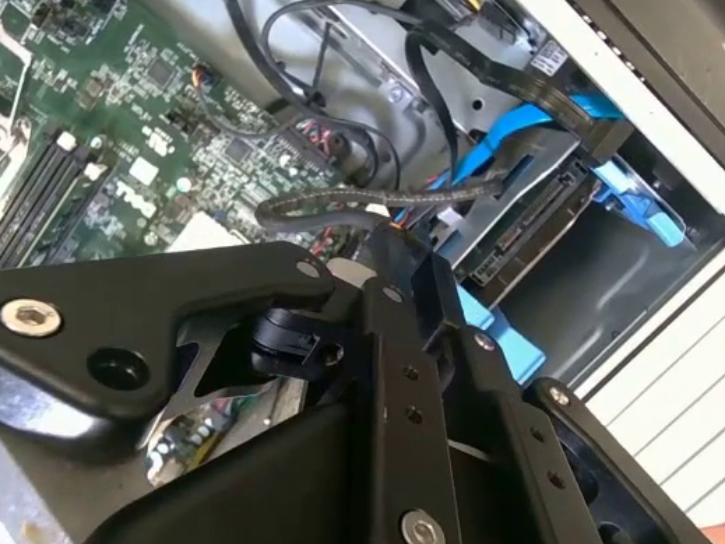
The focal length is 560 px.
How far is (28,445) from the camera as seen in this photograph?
2.61 inches

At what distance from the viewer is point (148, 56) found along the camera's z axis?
1.066 ft

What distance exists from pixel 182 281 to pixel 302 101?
0.25 metres

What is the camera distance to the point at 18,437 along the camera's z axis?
6.6cm

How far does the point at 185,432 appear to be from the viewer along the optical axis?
1.289ft

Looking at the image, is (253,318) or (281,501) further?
(253,318)

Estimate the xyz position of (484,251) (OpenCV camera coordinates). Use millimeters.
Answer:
(49, -8, 222)

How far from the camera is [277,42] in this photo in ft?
1.09

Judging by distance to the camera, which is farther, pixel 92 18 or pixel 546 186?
pixel 92 18

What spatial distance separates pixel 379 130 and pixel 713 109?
197 millimetres

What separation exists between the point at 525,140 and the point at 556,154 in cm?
2.9

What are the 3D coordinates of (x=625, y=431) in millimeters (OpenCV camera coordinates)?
(202, 123, 412)

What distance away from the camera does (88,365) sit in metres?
0.07

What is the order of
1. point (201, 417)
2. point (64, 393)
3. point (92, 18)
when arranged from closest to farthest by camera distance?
point (64, 393) → point (92, 18) → point (201, 417)

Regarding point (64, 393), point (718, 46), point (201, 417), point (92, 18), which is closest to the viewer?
point (64, 393)

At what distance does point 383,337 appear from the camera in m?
0.10

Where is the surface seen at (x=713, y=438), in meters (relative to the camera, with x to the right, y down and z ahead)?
(0.274, 0.130, 0.413)

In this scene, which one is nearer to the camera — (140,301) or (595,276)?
(140,301)

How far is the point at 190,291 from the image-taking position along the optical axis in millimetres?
89

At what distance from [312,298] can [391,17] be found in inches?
7.04

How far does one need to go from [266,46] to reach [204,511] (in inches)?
12.24

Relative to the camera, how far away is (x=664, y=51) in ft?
0.58

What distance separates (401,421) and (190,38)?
316mm
